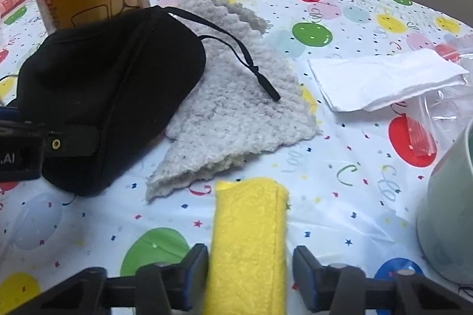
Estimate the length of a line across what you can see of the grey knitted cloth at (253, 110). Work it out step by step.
True span ≈ 9.2 cm
Endpoints: (185, 99), (315, 121)
Span in pixels = sqrt((315 - 185)^2 + (121 - 99)^2) = 132 px
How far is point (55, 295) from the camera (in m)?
0.070
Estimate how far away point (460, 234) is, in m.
0.124
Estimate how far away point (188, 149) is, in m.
0.186
